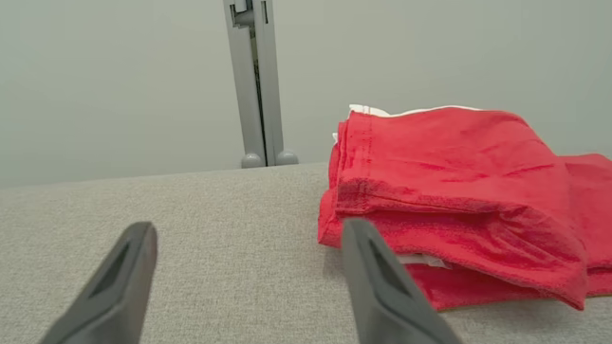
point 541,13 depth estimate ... 79.5 centimeters.
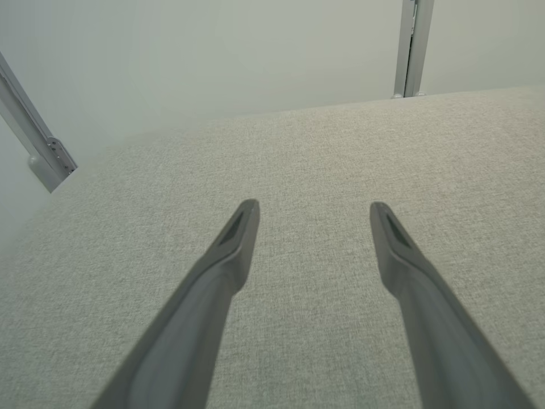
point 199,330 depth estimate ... 6.5 centimeters.
